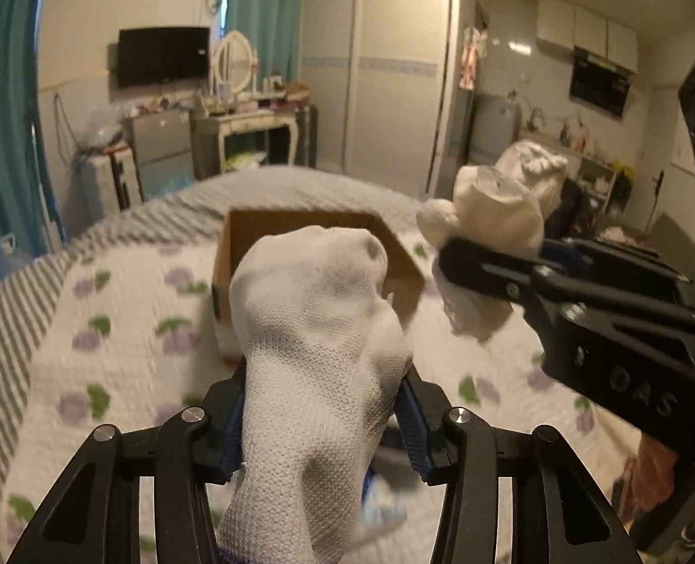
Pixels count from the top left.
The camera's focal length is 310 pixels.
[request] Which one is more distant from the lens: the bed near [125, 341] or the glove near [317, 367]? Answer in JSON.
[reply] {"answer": "bed"}
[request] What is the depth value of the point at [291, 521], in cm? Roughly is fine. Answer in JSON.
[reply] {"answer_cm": 5}
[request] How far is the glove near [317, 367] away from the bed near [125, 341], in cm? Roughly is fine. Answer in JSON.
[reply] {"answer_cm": 35}
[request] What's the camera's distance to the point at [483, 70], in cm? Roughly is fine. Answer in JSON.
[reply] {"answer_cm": 272}
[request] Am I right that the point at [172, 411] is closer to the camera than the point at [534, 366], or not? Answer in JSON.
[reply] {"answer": true}
